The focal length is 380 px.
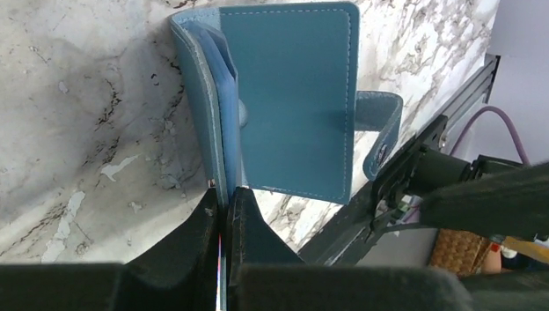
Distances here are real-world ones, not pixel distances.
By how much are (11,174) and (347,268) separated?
0.142 m

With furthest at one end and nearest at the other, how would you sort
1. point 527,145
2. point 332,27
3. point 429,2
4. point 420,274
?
1. point 527,145
2. point 429,2
3. point 332,27
4. point 420,274

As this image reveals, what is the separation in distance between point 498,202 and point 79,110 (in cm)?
15.1

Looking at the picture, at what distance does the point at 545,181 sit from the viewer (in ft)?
0.399

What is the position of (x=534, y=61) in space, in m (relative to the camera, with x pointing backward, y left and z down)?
(-0.635, -0.415, -0.151)

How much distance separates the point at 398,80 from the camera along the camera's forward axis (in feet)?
1.260

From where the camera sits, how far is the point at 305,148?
191mm

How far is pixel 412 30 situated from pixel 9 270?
0.391 m

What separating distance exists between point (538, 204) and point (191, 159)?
14.8cm

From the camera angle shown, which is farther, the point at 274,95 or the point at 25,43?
the point at 274,95

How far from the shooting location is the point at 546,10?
1.931 feet

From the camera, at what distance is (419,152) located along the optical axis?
0.487 metres

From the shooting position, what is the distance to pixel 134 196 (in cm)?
18.0

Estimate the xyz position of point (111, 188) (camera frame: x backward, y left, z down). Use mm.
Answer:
(-168, 74, 15)

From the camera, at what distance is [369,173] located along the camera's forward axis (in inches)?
6.35

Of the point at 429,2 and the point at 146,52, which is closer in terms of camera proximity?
the point at 146,52

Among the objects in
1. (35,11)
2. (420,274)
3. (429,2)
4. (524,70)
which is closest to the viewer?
(420,274)

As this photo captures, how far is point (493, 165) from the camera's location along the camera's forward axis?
42.9 cm

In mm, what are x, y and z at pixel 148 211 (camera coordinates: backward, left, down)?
(-190, 65, 28)

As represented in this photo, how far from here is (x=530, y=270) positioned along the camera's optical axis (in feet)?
0.366

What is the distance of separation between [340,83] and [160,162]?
0.306 feet

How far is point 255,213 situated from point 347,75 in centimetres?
8.1

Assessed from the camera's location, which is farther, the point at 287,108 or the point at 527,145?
the point at 527,145
